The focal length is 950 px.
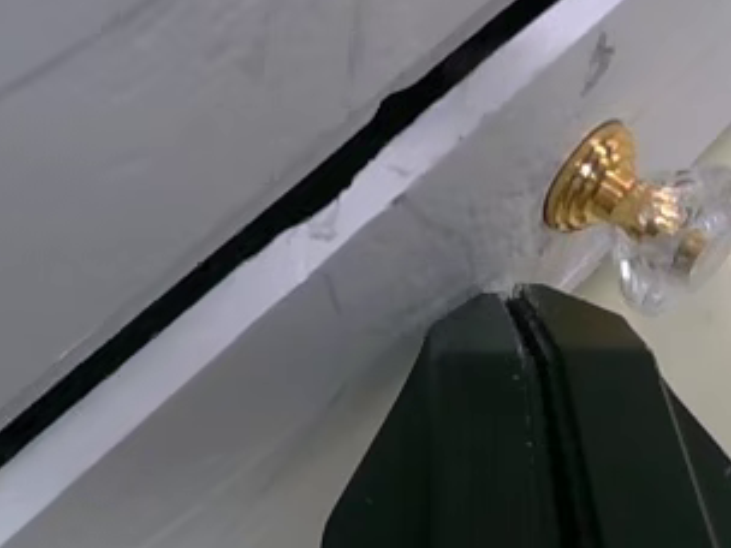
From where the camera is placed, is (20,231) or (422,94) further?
(422,94)

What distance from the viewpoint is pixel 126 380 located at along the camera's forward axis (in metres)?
0.071

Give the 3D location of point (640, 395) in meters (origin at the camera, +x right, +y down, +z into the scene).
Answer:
(0.022, 0.009, 0.074)

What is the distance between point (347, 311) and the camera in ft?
0.261

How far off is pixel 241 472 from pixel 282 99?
3.5 centimetres

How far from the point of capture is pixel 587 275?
0.121m

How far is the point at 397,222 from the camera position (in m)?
0.077

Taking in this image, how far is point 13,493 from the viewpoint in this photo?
0.222ft

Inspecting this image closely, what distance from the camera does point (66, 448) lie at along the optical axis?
0.226 ft

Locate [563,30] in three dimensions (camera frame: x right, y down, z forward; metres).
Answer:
(0.017, -0.022, 0.081)

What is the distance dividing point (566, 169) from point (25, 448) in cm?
5.6

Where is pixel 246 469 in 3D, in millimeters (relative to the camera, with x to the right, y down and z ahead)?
(-10, 17, 83)

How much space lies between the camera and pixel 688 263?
95 millimetres

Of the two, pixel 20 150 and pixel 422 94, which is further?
pixel 422 94

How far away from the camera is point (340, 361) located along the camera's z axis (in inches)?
3.29

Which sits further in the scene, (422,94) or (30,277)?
(422,94)

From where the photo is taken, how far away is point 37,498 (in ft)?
0.221

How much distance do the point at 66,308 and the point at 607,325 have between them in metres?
0.048

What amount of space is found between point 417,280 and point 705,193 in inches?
1.24

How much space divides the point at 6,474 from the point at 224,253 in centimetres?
2.2

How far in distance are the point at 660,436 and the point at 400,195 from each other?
2.7 centimetres
